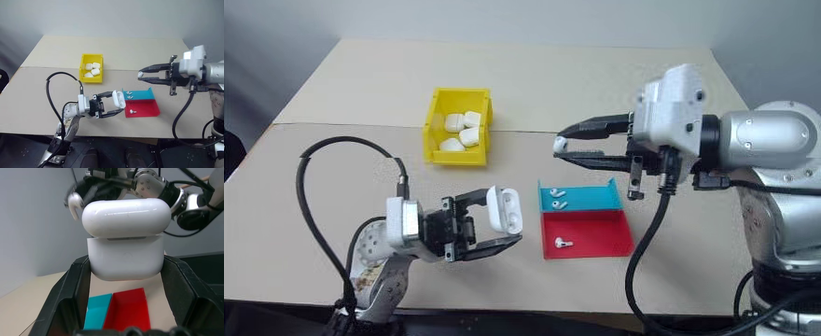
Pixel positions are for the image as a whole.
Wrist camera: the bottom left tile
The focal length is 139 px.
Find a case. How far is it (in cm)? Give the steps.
Position in the image: (125, 259)
Opposite edges: (89, 260), (163, 257)
Span in pixels = √((163 − 89)² + (260 − 257)²) = 74 px
Physical span ≈ 4.7 cm
Depth = focal length × physical span / span in pixels = 139 × 4.7 / 74 = 8.8 cm
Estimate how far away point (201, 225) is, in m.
0.307
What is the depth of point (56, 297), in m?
0.059
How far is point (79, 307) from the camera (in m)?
0.064
